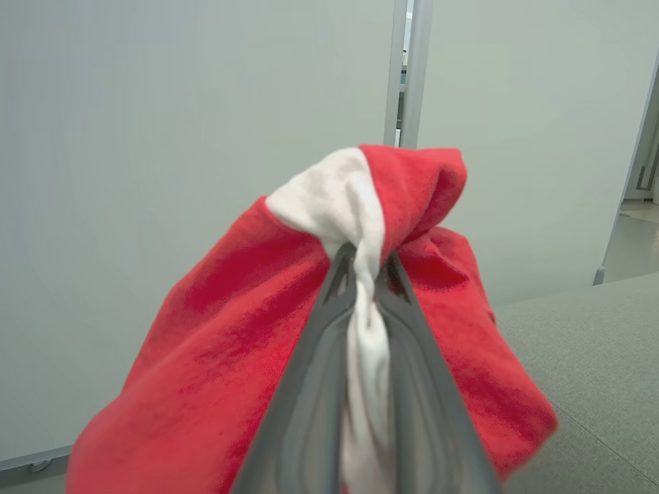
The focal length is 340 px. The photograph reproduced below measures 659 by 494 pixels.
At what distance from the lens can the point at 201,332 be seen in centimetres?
8.9

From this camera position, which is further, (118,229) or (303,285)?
(118,229)

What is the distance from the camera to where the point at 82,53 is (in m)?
0.460

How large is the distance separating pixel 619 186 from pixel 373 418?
143.4 centimetres

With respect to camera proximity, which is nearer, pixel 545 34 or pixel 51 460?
pixel 51 460

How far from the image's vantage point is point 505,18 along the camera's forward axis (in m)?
0.696

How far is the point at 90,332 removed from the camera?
582 millimetres

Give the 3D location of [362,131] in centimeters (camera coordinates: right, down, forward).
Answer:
(6.6, -23.1, 65.6)

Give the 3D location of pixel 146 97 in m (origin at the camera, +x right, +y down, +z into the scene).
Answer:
(-0.271, -0.224, 0.506)

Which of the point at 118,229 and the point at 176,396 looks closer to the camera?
the point at 176,396

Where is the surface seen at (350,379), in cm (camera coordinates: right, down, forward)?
(0.4, 2.6, 6.7)

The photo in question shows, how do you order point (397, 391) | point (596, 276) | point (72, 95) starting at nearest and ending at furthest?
point (397, 391) → point (72, 95) → point (596, 276)

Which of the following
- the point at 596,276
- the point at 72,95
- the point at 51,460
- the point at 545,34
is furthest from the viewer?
the point at 596,276

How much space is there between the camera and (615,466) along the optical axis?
0.332 metres

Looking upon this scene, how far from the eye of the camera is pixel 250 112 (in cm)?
56.8

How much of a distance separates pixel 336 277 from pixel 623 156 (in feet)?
4.603

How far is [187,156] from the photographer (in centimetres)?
55.4

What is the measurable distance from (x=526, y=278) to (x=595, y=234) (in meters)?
0.358

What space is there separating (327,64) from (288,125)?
13.1 cm

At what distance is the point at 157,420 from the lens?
0.268 feet

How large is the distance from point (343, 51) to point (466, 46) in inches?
11.64

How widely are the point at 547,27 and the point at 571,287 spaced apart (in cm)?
85.3

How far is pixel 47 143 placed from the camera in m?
0.479
